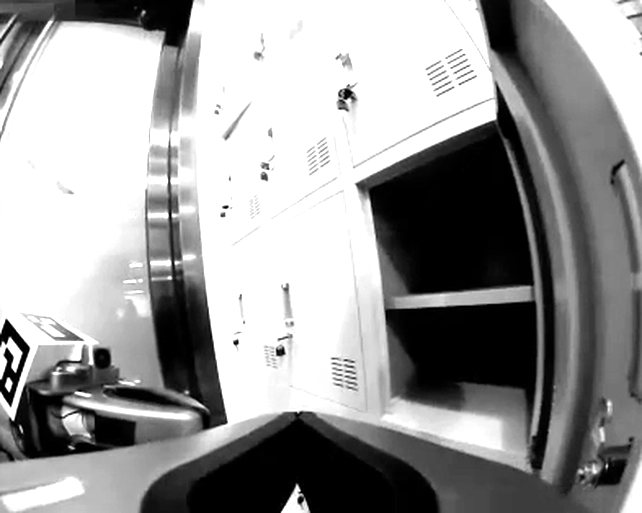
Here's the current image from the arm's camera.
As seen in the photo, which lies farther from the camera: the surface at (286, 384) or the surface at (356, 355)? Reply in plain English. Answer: Comparing the surface at (286, 384) with the surface at (356, 355), the object at greater depth is the surface at (286, 384).
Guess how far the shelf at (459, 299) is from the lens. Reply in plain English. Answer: The distance between the lens and the shelf at (459, 299) is 34.2 cm.
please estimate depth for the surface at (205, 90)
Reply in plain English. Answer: The depth of the surface at (205, 90) is 100.8 cm.
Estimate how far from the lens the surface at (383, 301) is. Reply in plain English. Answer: Along the camera's viewing axis, the surface at (383, 301) is 40.8 cm out.
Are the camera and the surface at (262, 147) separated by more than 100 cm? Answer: nope
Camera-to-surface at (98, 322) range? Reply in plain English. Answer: The camera depth at the surface at (98, 322) is 69.3 cm.
